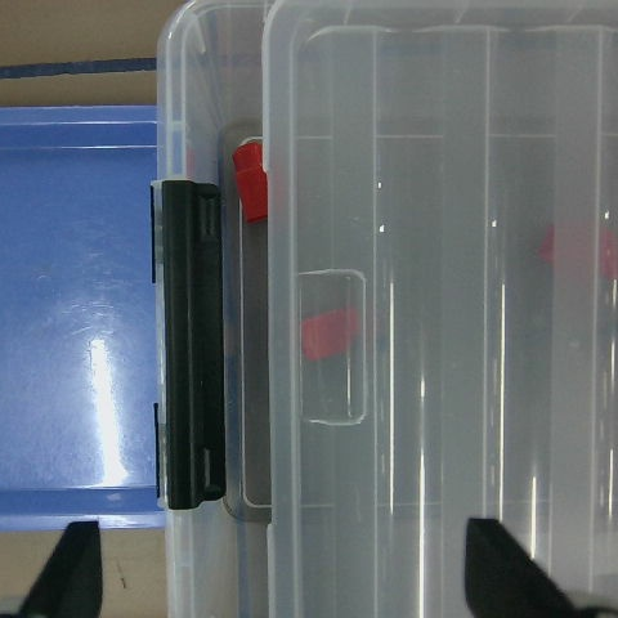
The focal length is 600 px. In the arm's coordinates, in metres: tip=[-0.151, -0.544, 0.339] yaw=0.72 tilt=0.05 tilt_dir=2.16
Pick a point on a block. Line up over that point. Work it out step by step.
Block: at (250, 180)
Where the gripper would land: (252, 359)
Gap right in the image: about -0.002 m
Gap up in the image: about 0.142 m
Image right, in the arm's axes = (cos(yaw), sin(yaw)) = (cos(0.72), sin(0.72)) = (0.752, 0.659)
Image up, in the arm's axes = (-sin(yaw), cos(yaw)) = (-0.659, 0.752)
Move = gap right * image right + gap up * image up = -0.002 * (0.752, 0.659) + 0.142 * (-0.659, 0.752) = (-0.095, 0.105) m
Goal = tip + move = (-0.151, -0.544) + (-0.095, 0.105) = (-0.246, -0.439) m
Distance to move = sqrt((-0.095)^2 + 0.105^2) = 0.142 m
Lined up to begin with (within 0.02 m)? 0.142 >= 0.02, so no
